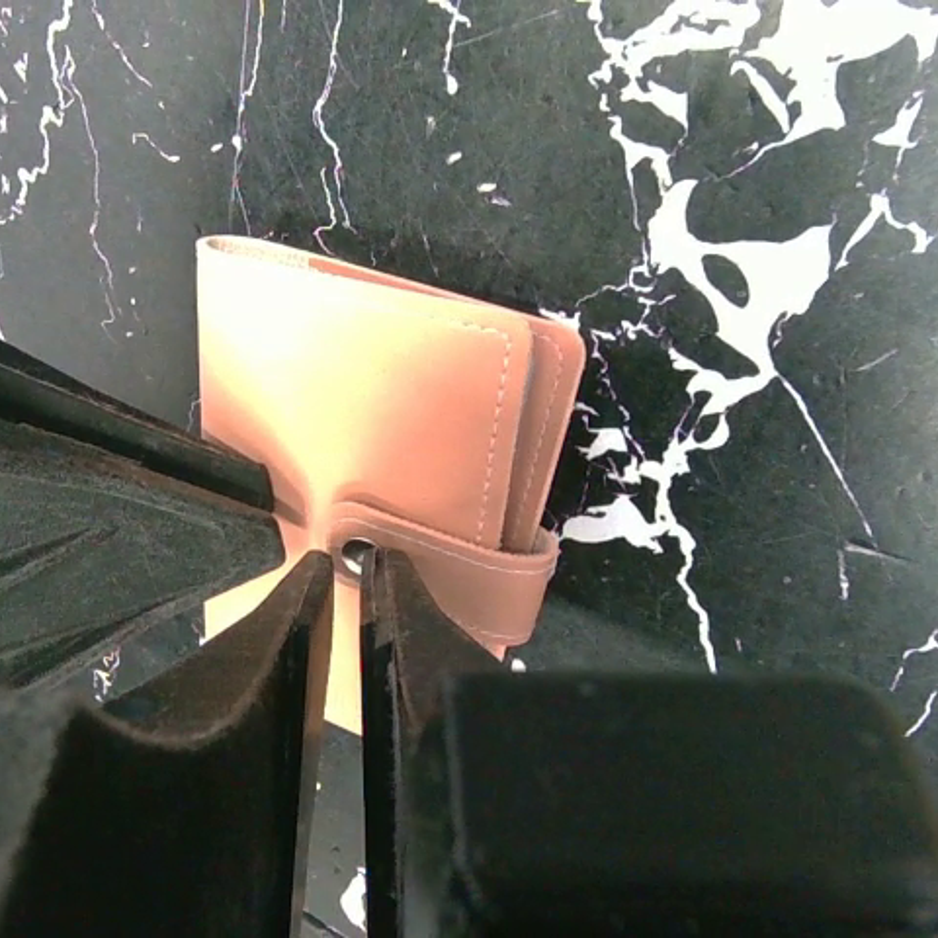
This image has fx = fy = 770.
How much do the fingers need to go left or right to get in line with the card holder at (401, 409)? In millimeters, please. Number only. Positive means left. -11
